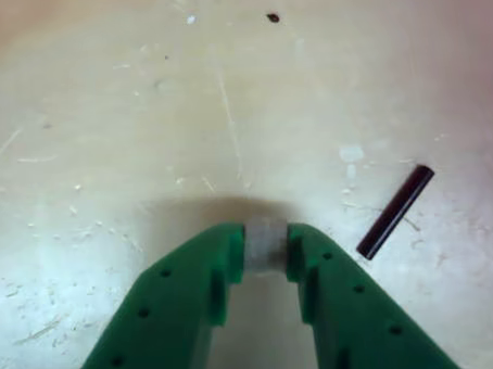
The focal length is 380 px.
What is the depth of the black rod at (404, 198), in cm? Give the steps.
Physical size ≈ 4.4 cm
Opposite edges: (362, 255), (428, 166)
Size in the image = √((428 − 362)² + (255 − 166)²) = 111 px
Depth = focal length × physical size / size in the image = 380 × 4.4 / 111 = 15.1 cm
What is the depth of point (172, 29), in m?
0.154
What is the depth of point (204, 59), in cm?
15.3
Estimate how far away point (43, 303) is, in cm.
14.5
